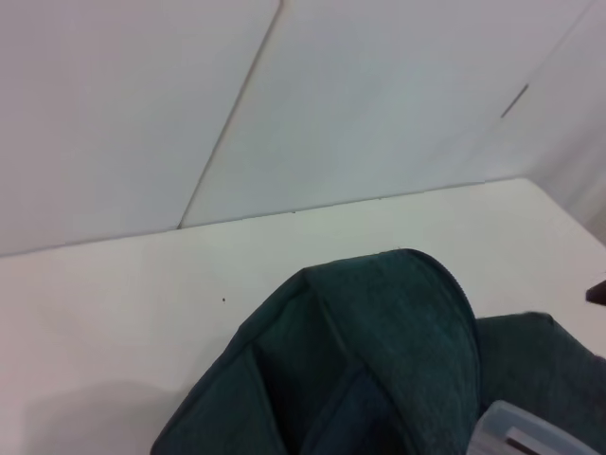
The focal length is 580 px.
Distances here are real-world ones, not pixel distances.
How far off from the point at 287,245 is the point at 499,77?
0.879 ft

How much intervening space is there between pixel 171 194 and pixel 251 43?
117mm

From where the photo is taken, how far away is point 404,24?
0.399m

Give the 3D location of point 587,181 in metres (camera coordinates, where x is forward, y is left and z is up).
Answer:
(1.146, -0.572, 0.095)

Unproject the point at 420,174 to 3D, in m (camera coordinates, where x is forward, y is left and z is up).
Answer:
(0.619, -0.133, 0.059)

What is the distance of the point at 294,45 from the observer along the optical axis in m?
0.350

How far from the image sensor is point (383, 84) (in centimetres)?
44.1

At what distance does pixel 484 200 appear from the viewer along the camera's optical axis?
723mm

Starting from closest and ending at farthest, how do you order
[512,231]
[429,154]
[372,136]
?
[372,136] → [429,154] → [512,231]

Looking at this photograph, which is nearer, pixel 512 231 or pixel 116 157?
pixel 116 157

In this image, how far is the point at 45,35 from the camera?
0.825ft

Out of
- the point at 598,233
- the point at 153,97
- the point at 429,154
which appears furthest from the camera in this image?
the point at 598,233

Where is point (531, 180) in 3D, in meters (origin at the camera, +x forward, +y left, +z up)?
(0.902, -0.364, 0.077)

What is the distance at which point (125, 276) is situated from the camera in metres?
0.368

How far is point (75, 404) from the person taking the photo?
0.293 m

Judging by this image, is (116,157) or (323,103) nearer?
(116,157)

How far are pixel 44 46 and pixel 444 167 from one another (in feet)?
1.556

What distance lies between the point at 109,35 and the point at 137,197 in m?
0.122

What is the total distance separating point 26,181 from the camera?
305 mm

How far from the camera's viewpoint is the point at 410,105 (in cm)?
49.0

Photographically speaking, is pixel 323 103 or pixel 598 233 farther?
pixel 598 233

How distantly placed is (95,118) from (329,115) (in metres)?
0.182

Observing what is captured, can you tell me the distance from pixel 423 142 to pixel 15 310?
1.284 ft
